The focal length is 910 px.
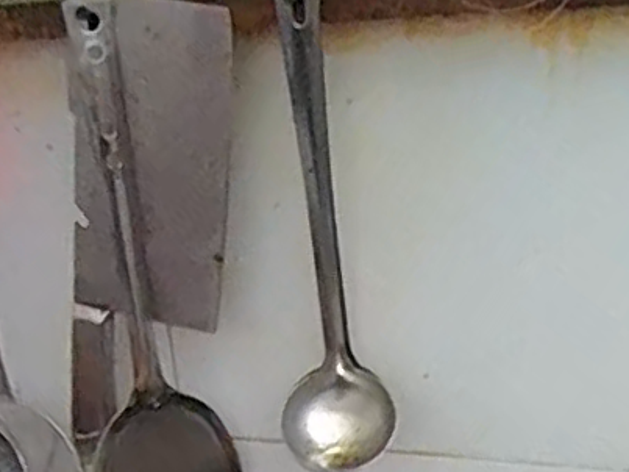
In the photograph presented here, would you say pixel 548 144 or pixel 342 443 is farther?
pixel 342 443

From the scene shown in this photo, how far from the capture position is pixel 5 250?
62.4 cm

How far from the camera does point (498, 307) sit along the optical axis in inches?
21.62

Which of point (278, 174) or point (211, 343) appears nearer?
point (278, 174)

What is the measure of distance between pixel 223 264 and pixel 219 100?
102 mm

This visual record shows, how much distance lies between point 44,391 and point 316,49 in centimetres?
34.3

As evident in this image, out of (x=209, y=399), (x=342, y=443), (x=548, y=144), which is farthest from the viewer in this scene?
(x=209, y=399)

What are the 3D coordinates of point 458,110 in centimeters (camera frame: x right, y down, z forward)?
(8.0, -7.0, 50.1)

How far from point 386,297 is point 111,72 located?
0.687 ft

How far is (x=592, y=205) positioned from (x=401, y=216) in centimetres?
10.9

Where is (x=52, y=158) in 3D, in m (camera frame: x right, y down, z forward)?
(-0.172, -0.051, 0.605)

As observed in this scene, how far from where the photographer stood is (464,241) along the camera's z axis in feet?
1.750

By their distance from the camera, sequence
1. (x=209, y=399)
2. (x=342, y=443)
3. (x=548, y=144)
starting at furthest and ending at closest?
1. (x=209, y=399)
2. (x=342, y=443)
3. (x=548, y=144)

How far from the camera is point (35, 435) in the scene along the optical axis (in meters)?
0.676

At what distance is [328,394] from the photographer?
1.831ft

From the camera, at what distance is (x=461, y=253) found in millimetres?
536

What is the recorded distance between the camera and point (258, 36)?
494 millimetres

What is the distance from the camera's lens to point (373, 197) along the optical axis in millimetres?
527

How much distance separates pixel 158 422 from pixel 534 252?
0.259m

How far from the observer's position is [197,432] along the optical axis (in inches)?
22.88

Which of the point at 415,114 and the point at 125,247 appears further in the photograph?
the point at 125,247

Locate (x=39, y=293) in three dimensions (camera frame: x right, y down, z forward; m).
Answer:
(-0.192, 0.040, 0.649)
